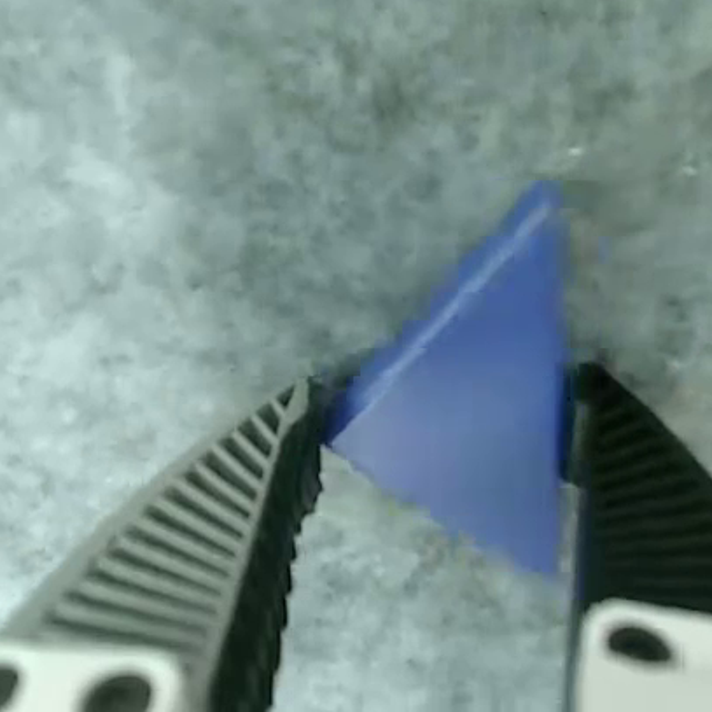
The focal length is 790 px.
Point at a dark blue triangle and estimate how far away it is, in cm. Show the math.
Position in the image: (471, 415)
Endpoints: (359, 372), (564, 378)
Size in the image = √((564 − 359)² + (378 − 372)²) = 205 px
Real size ≈ 2.8 cm
Depth = focal length × real size ÷ size in the image = 790 × 2.8 ÷ 205 = 10.8 cm
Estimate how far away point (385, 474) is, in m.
0.113
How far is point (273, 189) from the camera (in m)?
0.101
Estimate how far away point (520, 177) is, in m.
0.102
